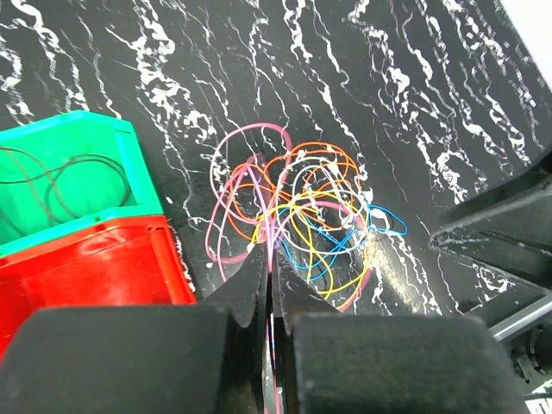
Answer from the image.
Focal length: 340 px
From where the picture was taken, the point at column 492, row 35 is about 22.2 inches away.
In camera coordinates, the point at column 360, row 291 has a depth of 17.2 inches.
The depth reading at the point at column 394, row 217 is 18.4 inches.
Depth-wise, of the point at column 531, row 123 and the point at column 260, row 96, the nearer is the point at column 260, row 96.
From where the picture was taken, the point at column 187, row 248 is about 16.2 inches away.
